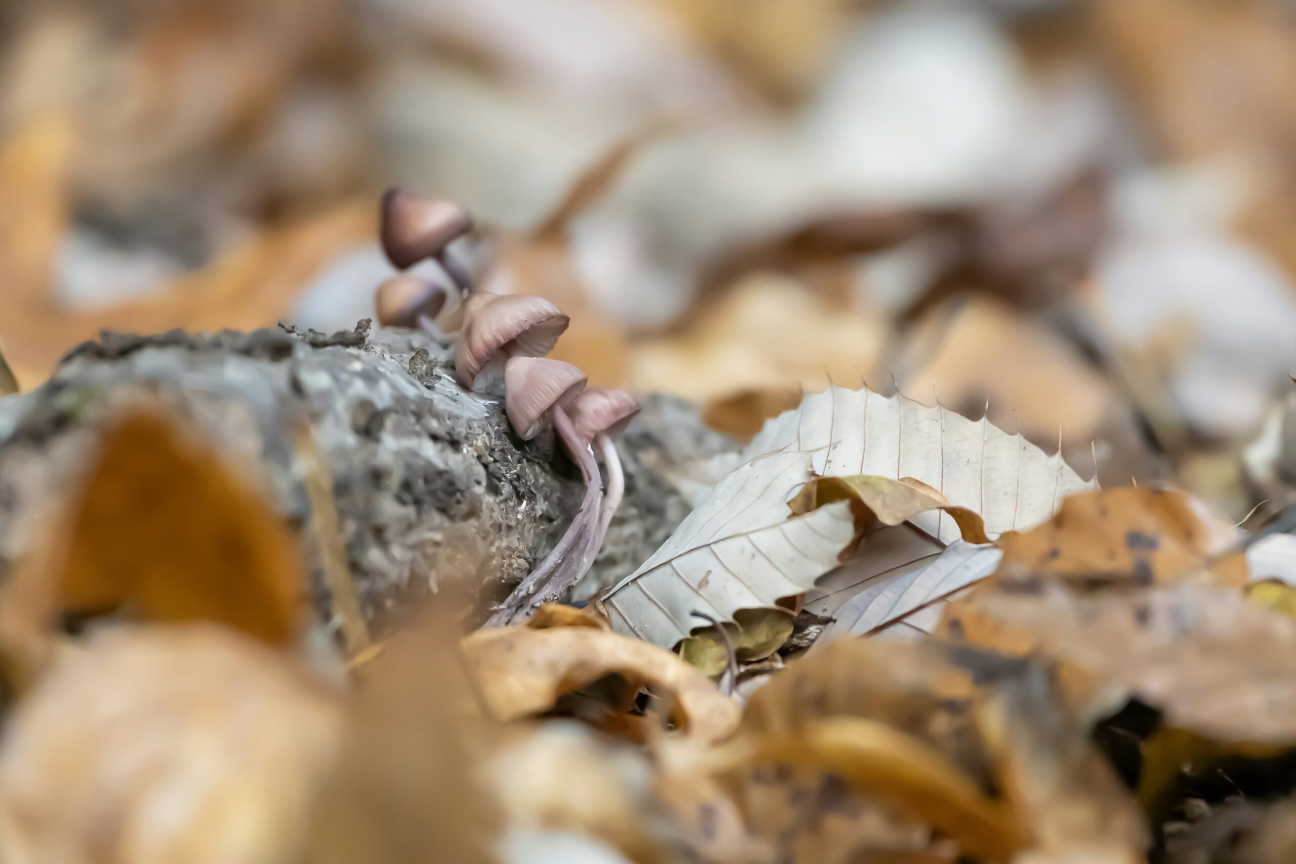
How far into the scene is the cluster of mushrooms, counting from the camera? 8.5 inches
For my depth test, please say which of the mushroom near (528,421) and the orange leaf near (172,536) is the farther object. the mushroom
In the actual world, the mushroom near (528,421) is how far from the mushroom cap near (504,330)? 0.6 inches
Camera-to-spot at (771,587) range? 7.6 inches
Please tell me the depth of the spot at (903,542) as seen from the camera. 7.9 inches
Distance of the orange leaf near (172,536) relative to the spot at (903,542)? 4.1 inches
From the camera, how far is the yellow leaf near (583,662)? 6.7 inches
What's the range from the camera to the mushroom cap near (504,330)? 8.5 inches
